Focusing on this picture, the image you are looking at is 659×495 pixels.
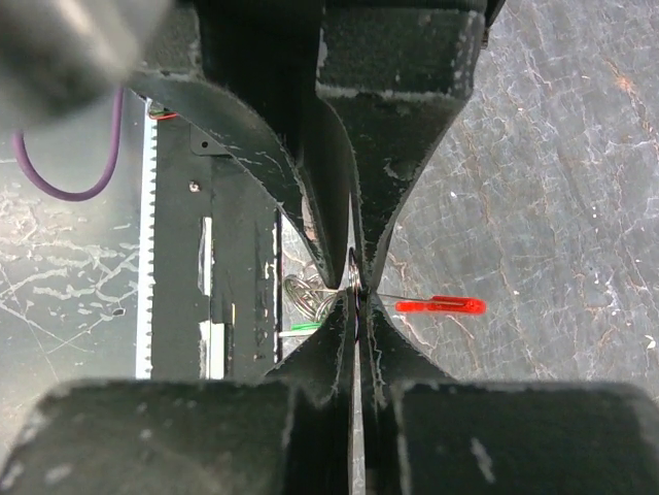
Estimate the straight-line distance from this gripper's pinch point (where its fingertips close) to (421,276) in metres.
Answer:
0.261

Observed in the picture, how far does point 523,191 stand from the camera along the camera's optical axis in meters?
0.400

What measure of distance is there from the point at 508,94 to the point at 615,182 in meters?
0.129

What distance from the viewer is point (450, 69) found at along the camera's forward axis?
59 millimetres

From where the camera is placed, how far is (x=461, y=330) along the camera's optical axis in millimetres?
389

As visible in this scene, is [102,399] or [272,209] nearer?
[102,399]

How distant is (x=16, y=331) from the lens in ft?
1.391

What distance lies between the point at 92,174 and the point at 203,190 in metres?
0.110

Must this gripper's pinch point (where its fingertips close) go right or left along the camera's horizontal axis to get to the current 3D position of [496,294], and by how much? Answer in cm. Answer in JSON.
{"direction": "right", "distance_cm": 14.1}

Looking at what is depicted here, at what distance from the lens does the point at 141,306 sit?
16.41 inches

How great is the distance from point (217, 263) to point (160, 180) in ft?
0.315

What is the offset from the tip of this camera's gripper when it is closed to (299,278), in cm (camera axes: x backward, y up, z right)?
(-26.0, -1.1, -3.7)

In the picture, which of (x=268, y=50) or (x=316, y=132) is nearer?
(x=268, y=50)

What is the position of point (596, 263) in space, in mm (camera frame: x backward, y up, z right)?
(-385, -14, 243)

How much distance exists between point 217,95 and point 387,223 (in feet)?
0.195

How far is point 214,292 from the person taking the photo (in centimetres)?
41.3

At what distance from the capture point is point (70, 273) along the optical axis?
427 millimetres

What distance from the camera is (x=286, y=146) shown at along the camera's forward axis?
0.320 ft

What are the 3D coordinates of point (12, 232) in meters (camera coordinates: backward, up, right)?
(-0.437, 0.014, -0.295)

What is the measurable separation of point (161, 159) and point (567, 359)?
1.360ft

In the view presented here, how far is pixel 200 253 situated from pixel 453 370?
0.251 meters

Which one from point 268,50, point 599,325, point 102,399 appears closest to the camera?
point 102,399

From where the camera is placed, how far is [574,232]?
39.1 centimetres

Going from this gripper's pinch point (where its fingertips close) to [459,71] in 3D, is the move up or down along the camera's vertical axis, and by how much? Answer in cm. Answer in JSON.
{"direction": "up", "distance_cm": 4.1}

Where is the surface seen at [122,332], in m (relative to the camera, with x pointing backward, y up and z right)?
(-0.415, -0.077, -0.186)

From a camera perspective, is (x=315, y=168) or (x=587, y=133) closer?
(x=315, y=168)

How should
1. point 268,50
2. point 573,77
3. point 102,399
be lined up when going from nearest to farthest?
point 102,399, point 268,50, point 573,77
